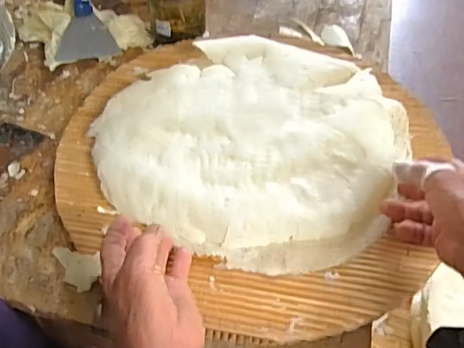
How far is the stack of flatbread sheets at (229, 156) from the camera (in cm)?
56.5
